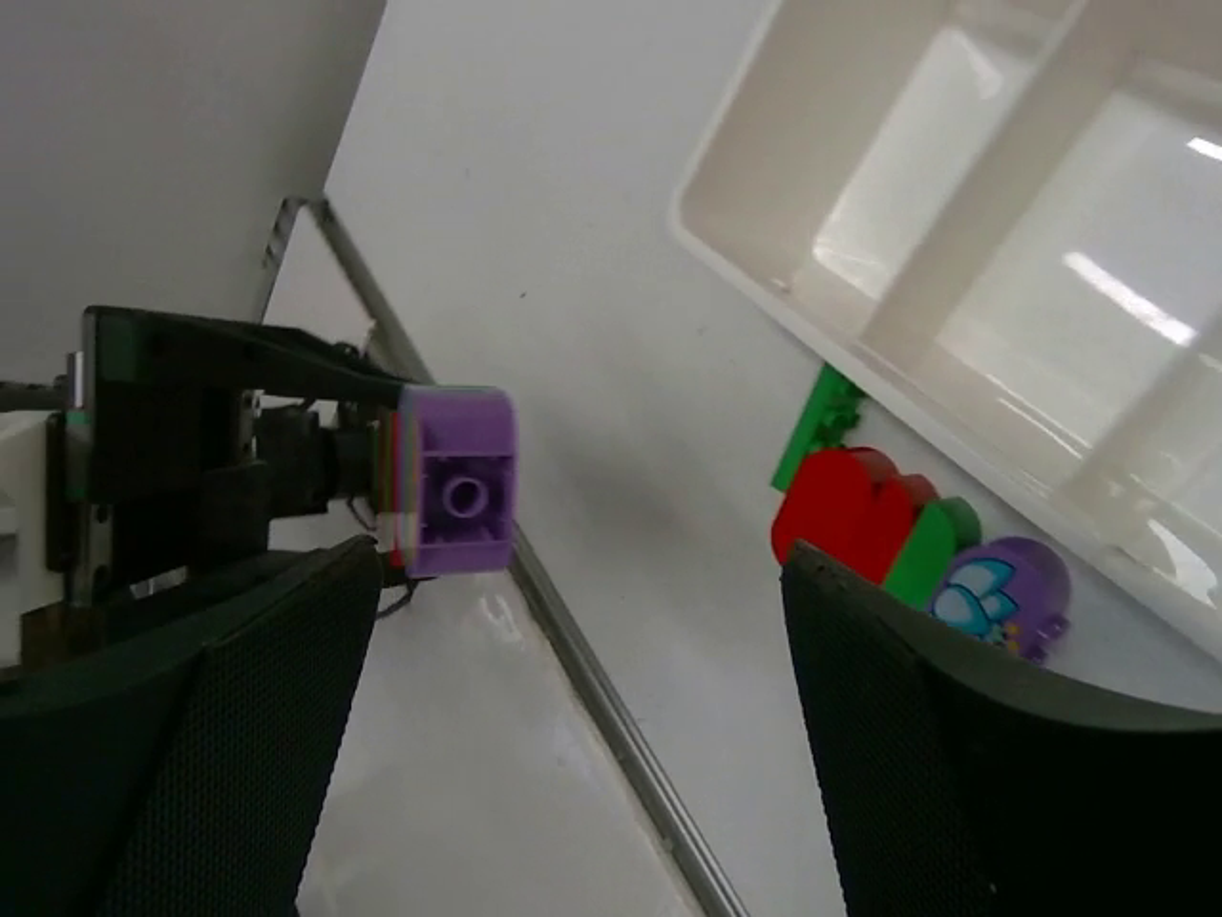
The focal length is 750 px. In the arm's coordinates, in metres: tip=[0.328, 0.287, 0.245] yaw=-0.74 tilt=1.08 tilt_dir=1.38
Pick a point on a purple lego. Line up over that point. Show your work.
Purple lego: at (1003, 591)
Spot straight below the gripper: (978, 500)
Gap right in the picture ≈ 0.019 m
Gap up in the picture ≈ -0.033 m
Picture right, in the arm's axes = (cos(yaw), sin(yaw)) = (cos(-0.74), sin(-0.74)) = (0.738, -0.674)
Picture up, in the arm's axes = (-sin(yaw), cos(yaw)) = (0.674, 0.738)
Move = gap right × picture right + gap up × picture up = 0.019 × (0.738, -0.674) + (-0.033) × (0.674, 0.738) = (-0.008, -0.037) m
Goal = tip + move = (0.328, 0.287) + (-0.008, -0.037) = (0.320, 0.250) m
Distance to move = √((-0.008)² + (-0.037)²) = 0.038 m
Already lined up (within 0.02 m)? 0.038 ≥ 0.02, so no
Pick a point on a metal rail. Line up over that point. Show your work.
Metal rail: at (652, 784)
Spot straight below the gripper: (978, 500)
Gap right in the picture ≈ -0.188 m
Gap up in the picture ≈ -0.186 m
Picture right, in the arm's axes = (cos(yaw), sin(yaw)) = (cos(-0.74), sin(-0.74)) = (0.738, -0.674)
Picture up, in the arm's axes = (-sin(yaw), cos(yaw)) = (0.674, 0.738)
Move = gap right × picture right + gap up × picture up = -0.188 × (0.738, -0.674) + (-0.186) × (0.674, 0.738) = (-0.264, -0.011) m
Goal = tip + move = (0.328, 0.287) + (-0.264, -0.011) = (0.064, 0.276) m
Distance to move = √((-0.264)² + (-0.011)²) = 0.264 m
Already lined up (within 0.02 m)? 0.264 ≥ 0.02, so no
